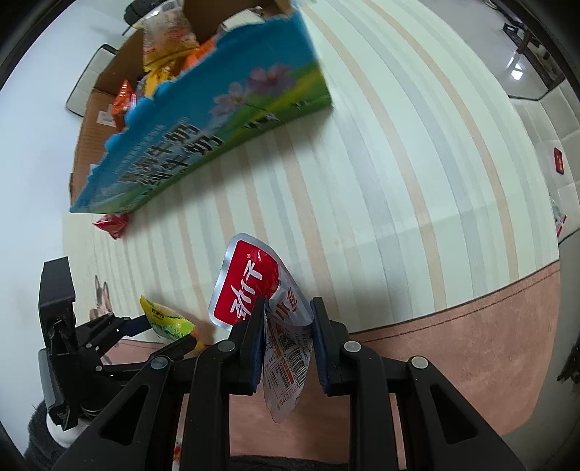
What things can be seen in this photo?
There is an open box holding colourful packets, a red and silver packet, a small green and yellow packet, and black gripper parts on a striped surface.
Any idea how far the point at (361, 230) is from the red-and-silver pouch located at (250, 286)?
0.101m.
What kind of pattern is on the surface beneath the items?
Pale stripes with a brown border
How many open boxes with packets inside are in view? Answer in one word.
One
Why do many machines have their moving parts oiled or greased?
Oil or grease reduces friction, so the parts move smoothly and wear out more slowly.
